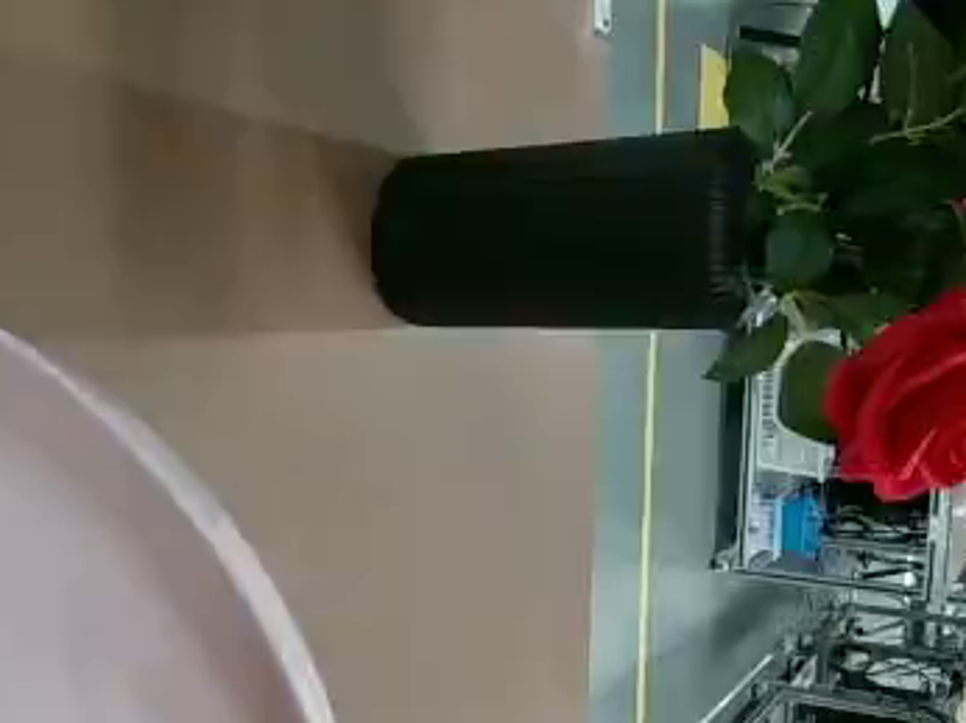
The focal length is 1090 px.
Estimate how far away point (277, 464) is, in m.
0.53
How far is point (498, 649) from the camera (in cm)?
74.9
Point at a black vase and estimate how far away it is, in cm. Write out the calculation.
Position in the image: (612, 233)
Edges: (563, 146), (563, 325)
Span in the image = 325 − 146 = 179 px
Real span ≈ 8.7 cm
Distance from the camera = focal length × real span ÷ span in the image = 1090 × 8.7 ÷ 179 = 53.0 cm
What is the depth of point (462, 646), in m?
0.70
